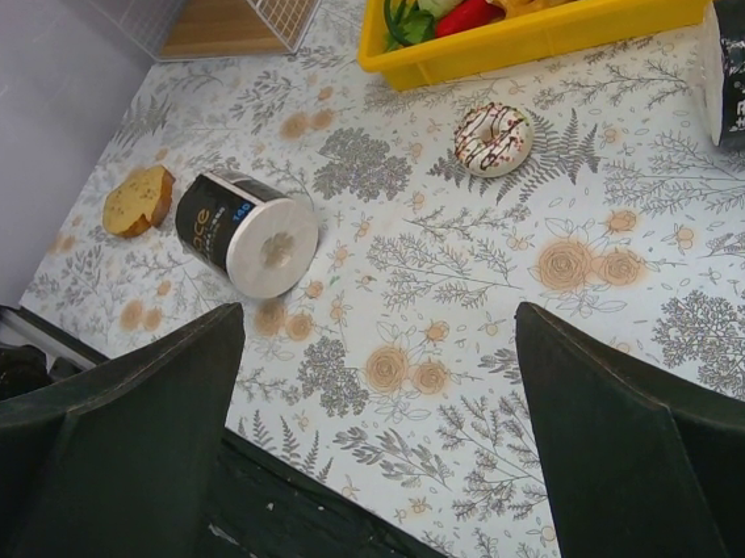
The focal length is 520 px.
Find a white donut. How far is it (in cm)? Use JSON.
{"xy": [494, 137], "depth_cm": 45.4}
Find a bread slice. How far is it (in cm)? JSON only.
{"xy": [138, 204], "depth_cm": 66.6}
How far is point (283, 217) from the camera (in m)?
0.48
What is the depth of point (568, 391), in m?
0.11
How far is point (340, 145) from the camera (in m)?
0.57
